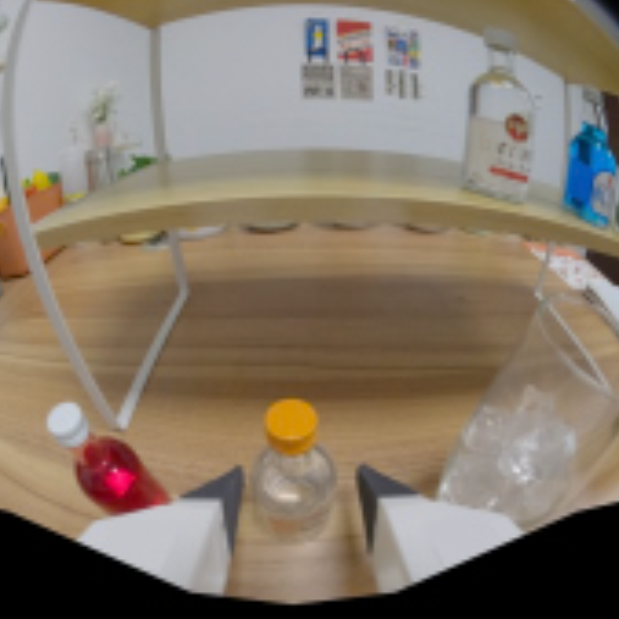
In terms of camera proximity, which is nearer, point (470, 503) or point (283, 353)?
point (470, 503)

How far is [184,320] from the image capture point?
1.046 feet

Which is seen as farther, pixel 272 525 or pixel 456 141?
pixel 456 141

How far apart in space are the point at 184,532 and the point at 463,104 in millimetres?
2241

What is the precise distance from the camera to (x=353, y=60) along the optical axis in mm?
1407

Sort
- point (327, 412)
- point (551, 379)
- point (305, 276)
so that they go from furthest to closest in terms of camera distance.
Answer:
point (305, 276), point (327, 412), point (551, 379)

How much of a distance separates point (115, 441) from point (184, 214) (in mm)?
111

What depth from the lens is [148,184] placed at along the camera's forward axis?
161 mm

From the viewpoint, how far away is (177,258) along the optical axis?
33.2cm

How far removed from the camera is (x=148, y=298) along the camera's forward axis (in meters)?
0.36

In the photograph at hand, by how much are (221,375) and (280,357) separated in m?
0.05

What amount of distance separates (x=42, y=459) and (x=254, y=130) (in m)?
1.87

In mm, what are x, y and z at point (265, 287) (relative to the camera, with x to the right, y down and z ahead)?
(-51, -26, 374)

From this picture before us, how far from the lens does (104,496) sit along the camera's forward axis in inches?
4.06

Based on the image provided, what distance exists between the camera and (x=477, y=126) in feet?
0.39

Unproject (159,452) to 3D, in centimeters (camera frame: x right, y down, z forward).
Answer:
(-10.2, 9.8, 18.7)

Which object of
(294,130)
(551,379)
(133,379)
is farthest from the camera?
(294,130)

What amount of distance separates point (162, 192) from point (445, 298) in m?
0.32

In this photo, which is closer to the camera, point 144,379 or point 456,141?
point 144,379

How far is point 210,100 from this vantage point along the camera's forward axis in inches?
59.15

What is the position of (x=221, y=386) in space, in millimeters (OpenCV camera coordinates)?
(-70, 61, 244)

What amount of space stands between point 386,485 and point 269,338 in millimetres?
207

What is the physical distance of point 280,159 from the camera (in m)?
0.21
